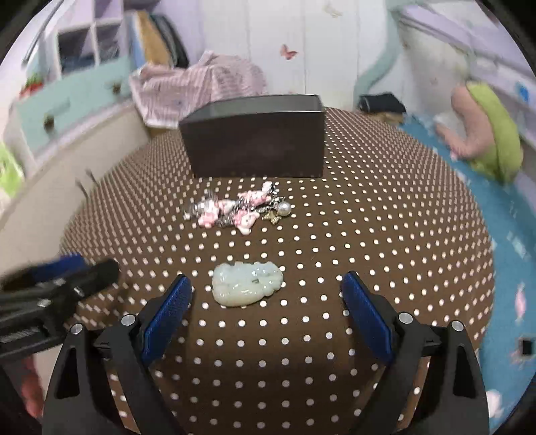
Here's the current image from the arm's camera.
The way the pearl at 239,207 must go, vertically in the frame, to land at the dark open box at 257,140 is up.
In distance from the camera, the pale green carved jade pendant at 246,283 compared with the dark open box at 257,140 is closer.
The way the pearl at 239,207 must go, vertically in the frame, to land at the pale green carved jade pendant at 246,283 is down.
